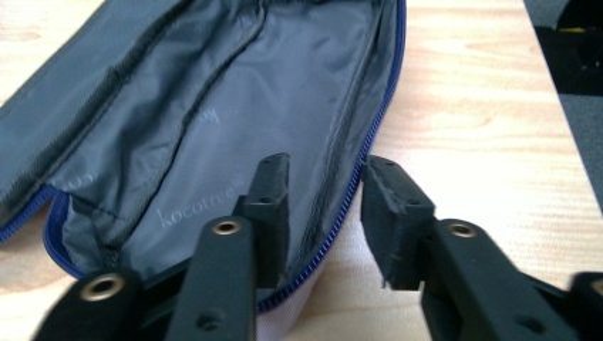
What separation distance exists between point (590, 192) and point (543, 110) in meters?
0.051

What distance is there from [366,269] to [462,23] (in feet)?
0.599

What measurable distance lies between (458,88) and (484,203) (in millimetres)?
74

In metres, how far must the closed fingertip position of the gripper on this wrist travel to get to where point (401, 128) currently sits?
0.083

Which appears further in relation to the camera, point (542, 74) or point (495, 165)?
point (542, 74)

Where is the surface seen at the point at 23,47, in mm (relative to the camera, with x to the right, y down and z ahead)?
(-208, -92, 231)

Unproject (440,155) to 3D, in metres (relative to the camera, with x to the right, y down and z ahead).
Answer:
(0.074, -0.008, 0.163)

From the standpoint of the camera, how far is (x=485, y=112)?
174mm

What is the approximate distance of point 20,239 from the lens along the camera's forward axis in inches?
6.18

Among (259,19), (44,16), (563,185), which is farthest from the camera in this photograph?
(44,16)

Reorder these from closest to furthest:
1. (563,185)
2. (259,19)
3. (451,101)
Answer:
(563,185)
(451,101)
(259,19)

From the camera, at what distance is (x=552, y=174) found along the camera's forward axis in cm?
15.3

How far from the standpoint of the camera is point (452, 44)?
7.95 inches

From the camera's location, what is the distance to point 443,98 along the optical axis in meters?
0.181

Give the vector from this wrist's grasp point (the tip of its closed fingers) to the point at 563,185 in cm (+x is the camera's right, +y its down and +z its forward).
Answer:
(12.0, 0.1, 3.8)

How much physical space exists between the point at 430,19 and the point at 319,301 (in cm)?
20.1

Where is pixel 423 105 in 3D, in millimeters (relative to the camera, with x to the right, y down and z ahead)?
(71, -38, 180)

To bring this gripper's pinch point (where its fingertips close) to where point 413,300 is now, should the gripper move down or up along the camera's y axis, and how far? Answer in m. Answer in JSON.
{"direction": "down", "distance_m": 0.049}

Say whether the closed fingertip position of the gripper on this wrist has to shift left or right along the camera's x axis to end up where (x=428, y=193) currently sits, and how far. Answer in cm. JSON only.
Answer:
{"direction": "right", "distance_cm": 5.4}

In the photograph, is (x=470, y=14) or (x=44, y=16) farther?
(x=44, y=16)

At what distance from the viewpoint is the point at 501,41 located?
0.200 meters

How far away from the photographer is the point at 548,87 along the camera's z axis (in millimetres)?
179

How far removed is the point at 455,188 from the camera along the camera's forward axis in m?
0.154

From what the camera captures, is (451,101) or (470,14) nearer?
(451,101)

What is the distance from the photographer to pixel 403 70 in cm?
19.4

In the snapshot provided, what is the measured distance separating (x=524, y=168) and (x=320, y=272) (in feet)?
0.380
